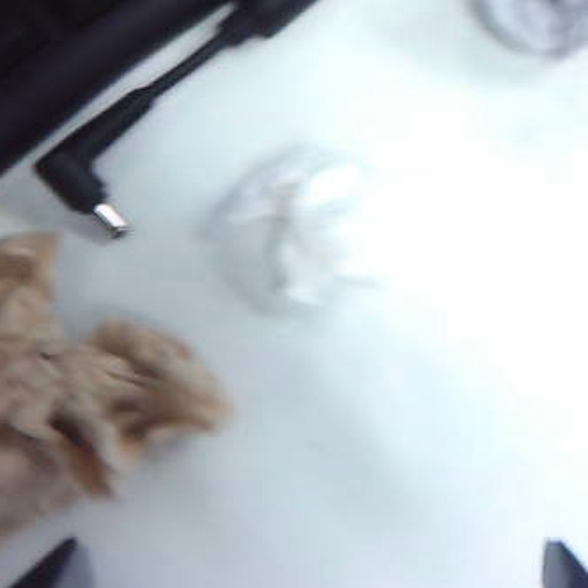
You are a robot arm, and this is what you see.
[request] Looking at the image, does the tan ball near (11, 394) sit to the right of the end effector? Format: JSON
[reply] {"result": false}
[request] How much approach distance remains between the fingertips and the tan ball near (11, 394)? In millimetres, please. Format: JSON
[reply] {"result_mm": 59}
